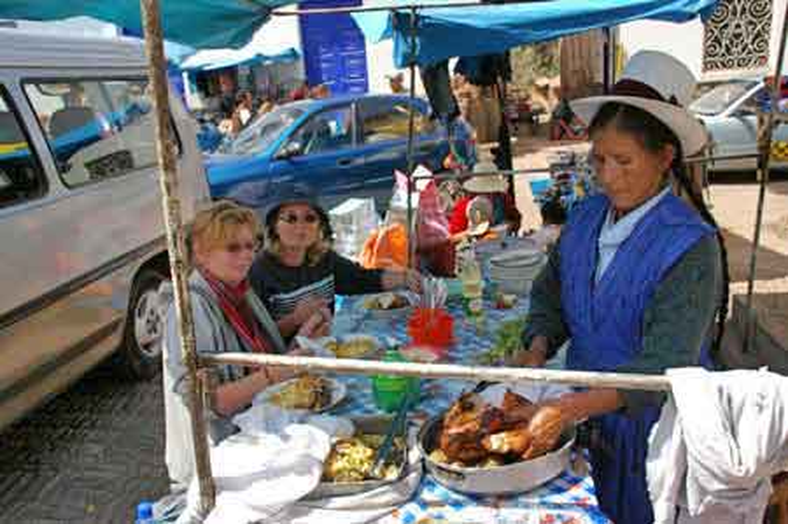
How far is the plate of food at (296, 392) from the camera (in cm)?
216.4
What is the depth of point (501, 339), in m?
2.674
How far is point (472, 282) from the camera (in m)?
3.277
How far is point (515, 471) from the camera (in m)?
1.708
